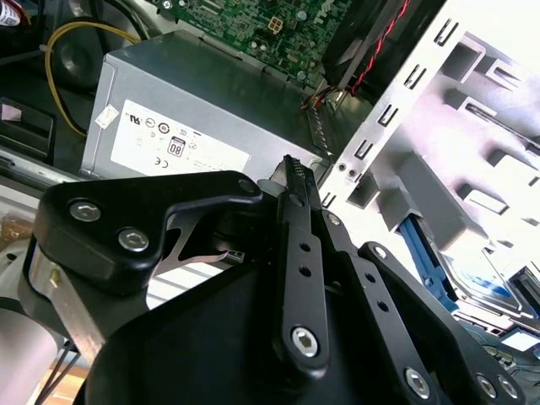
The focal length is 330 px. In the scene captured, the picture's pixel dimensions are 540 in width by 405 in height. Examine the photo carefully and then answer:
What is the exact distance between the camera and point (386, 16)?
0.159m

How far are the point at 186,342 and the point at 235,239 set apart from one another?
51 mm

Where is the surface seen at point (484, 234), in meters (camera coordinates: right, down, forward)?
(0.160, 0.026, 0.246)

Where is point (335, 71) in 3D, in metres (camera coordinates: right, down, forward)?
(0.043, -0.083, 0.214)

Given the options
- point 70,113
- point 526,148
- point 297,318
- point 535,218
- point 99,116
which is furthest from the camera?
point 535,218

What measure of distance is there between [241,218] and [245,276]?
2.8cm

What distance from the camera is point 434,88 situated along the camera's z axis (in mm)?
324

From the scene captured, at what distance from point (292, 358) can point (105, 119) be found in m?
0.184

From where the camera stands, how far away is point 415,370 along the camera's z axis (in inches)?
2.60

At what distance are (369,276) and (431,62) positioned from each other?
0.118m

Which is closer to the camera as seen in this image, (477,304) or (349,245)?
(349,245)

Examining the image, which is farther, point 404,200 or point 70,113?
point 404,200

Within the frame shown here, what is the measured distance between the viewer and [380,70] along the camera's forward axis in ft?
0.566

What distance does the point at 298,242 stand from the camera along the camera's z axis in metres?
0.093

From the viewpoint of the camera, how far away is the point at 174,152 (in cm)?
20.4

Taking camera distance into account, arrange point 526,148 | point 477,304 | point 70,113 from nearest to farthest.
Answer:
1. point 477,304
2. point 70,113
3. point 526,148

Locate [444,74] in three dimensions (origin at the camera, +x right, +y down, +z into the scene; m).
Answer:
(0.168, -0.121, 0.317)

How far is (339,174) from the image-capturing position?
0.193 meters

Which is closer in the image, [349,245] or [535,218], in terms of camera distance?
[349,245]

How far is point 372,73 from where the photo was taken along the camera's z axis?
0.574ft

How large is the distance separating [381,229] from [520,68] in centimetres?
21.7

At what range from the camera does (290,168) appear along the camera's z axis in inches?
5.94
